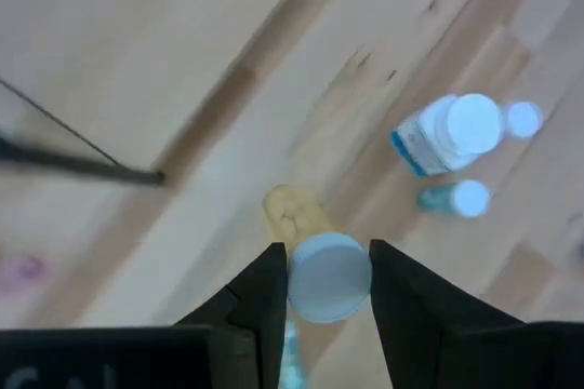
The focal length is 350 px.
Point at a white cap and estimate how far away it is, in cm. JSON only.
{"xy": [330, 270], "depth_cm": 9.9}
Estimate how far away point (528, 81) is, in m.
0.319
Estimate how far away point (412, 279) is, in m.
0.078
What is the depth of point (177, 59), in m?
0.244
